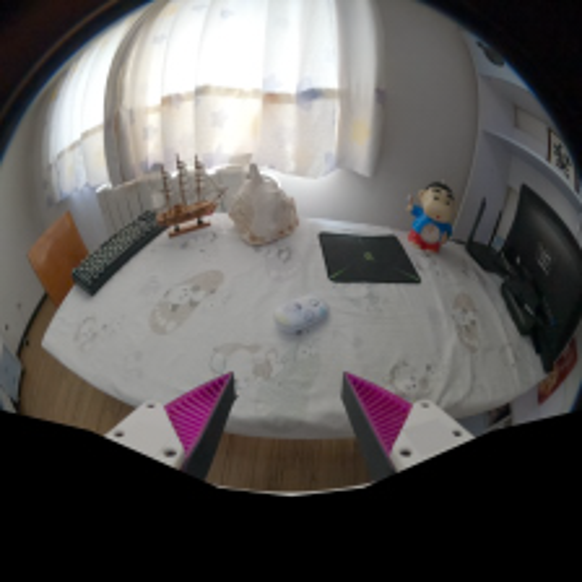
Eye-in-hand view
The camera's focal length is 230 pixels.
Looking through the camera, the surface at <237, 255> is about 21.2 in away.
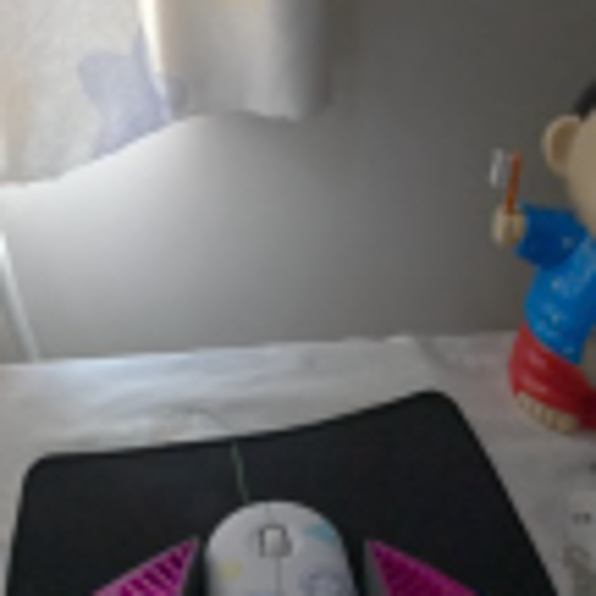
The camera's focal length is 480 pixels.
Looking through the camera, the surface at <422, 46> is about 17.0 in away.
